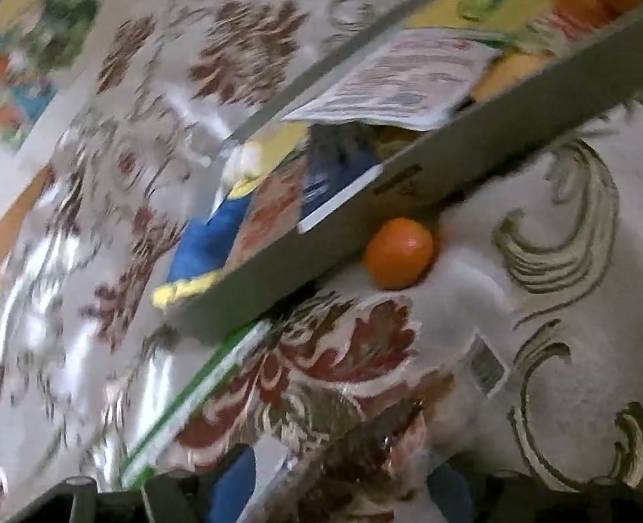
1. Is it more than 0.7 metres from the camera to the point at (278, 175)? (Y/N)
N
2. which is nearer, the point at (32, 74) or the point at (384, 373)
The point at (384, 373) is closest.
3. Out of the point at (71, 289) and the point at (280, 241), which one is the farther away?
The point at (71, 289), I'd say.
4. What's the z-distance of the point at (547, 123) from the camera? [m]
0.180 metres from the camera.
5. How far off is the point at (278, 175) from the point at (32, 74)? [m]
It's about 1.045 metres.
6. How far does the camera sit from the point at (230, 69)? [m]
Looks like 0.504 metres.
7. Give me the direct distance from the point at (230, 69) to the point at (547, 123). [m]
The distance is about 0.417 metres.
